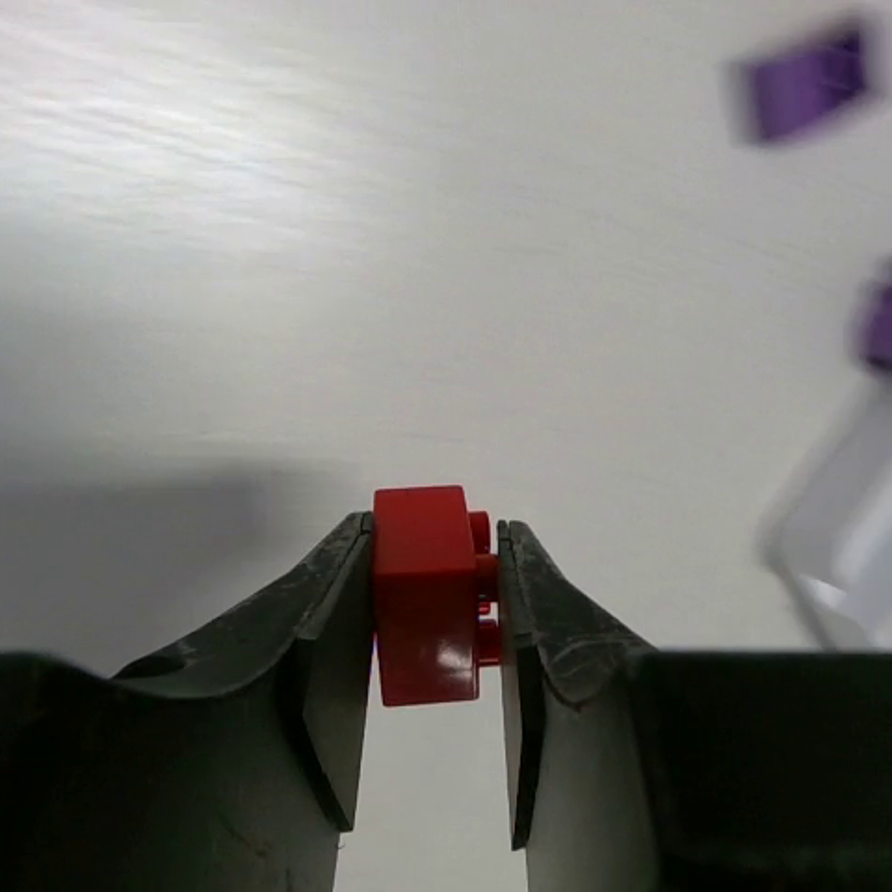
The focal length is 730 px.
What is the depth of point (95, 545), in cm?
18.9
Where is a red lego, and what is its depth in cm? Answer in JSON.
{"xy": [432, 562], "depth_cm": 13.1}
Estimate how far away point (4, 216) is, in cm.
16.0
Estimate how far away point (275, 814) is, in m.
0.07
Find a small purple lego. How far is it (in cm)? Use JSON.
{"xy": [811, 82], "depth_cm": 26.5}
